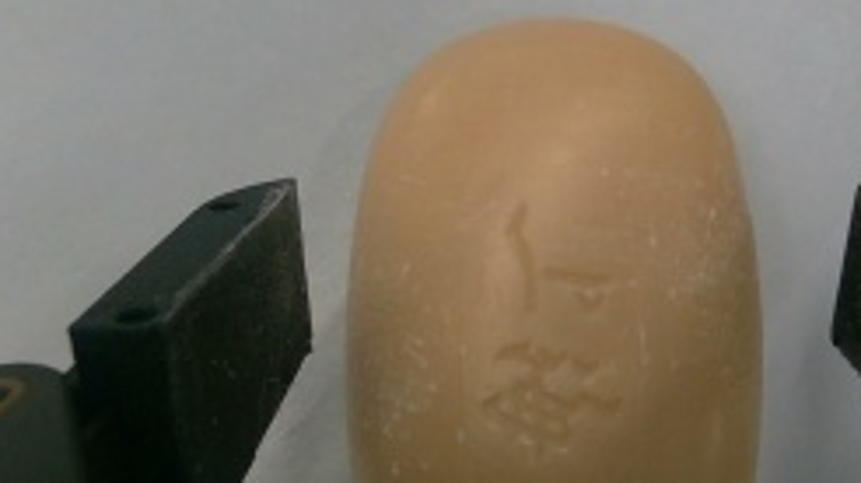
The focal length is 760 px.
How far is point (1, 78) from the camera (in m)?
0.13
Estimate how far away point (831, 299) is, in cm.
12.6
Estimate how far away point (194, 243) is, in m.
0.09
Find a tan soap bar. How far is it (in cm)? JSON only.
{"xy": [558, 313], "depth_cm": 8.8}
